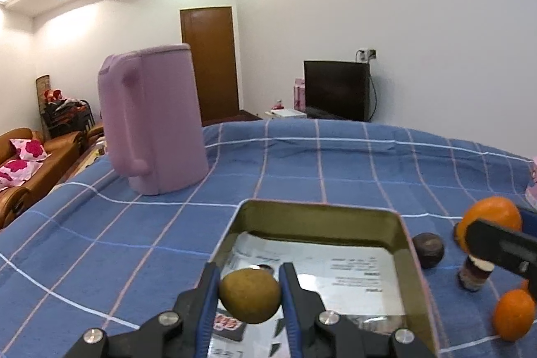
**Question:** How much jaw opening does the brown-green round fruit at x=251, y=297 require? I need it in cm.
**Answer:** 2.6

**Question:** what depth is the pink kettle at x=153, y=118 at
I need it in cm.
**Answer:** 31.0

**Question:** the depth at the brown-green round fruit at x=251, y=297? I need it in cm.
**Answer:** 10.0

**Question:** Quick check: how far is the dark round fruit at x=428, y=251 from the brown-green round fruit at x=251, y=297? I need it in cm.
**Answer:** 19.2

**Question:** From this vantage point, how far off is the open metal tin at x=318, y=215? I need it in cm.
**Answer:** 22.6

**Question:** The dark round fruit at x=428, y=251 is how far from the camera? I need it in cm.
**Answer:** 19.3

